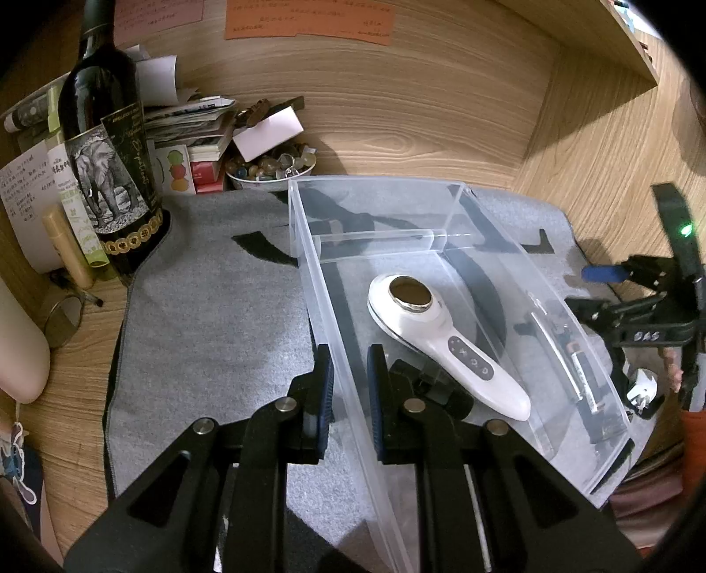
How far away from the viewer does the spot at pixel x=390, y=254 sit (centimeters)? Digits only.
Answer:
26.3
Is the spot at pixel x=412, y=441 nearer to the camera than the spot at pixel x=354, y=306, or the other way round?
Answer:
spot at pixel x=412, y=441
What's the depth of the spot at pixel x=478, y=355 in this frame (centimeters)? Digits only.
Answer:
17.1
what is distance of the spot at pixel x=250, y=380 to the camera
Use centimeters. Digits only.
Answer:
16.3
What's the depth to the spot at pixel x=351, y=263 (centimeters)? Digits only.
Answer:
24.7
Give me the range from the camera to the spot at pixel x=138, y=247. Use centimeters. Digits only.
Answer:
17.2
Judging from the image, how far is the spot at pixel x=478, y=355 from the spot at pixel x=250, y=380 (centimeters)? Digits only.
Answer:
15.7
